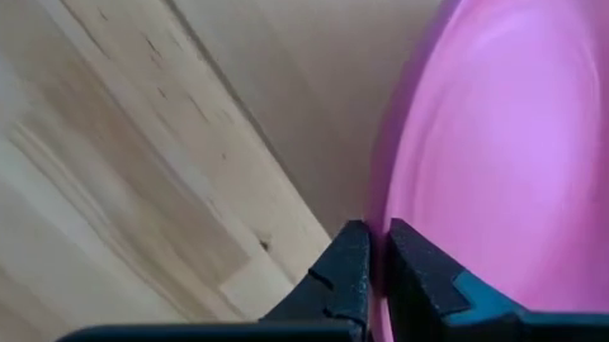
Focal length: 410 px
distance the surface at <197, 147> and the surface at <43, 12>
Measure in cm. No need to be exact.

11 cm

Length of the straight line joining the surface at <149, 203> and the surface at <178, 321>? Measure in cm. No need to be exact.

10 cm

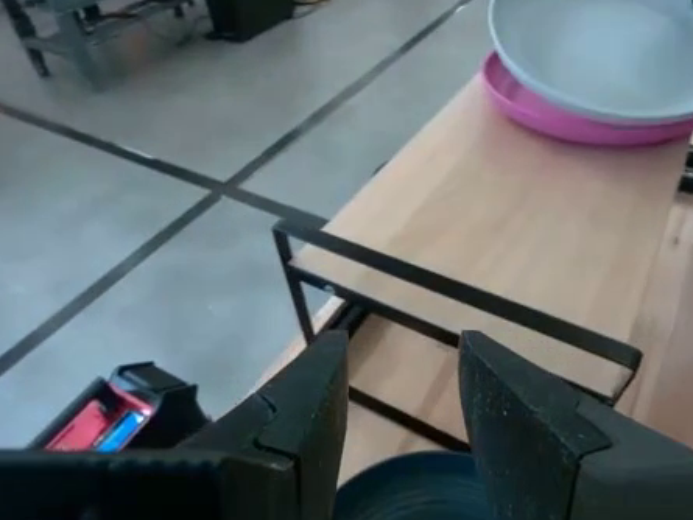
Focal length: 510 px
distance the surface at <55, 112> and the surface at <422, 50>
Measure in cm. No need to be exact.

220 cm

Length of the straight line joining the surface at <522, 433> and the surface at <496, 284>? Measure in cm. No need to be exact.

22 cm

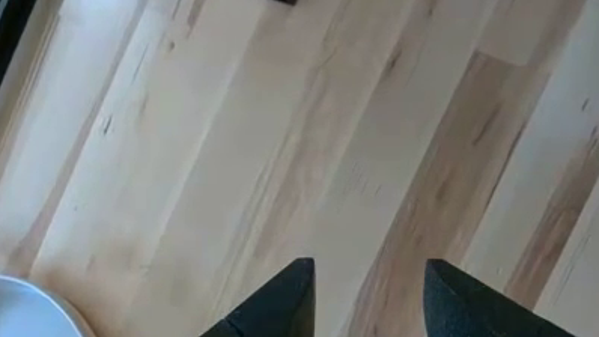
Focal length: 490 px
distance the surface at <522, 94> and the surface at <155, 41>
Measure in cm. No need to be exact.

24 cm

Length of the straight line joining the surface at <384, 251> and the surface at <47, 214>? Measure in cm. No need to be exact.

25 cm

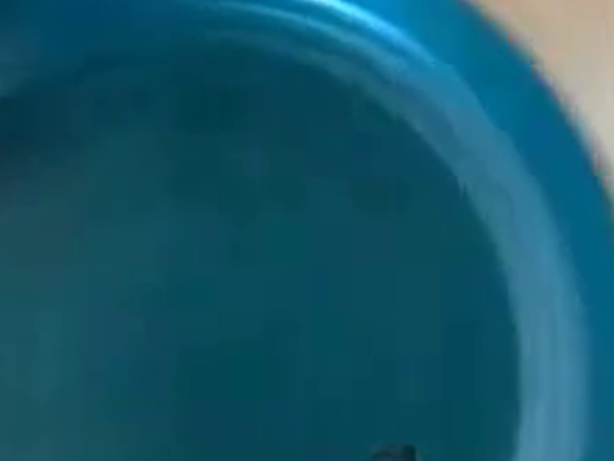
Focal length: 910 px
distance the surface at <367, 409> and the surface at <9, 356>
Measure in cm. No need to be exact.

8 cm

Length of the straight line joining the surface at <341, 26> and the surface at <584, 434>? Measure in cm. No need to be exact.

10 cm

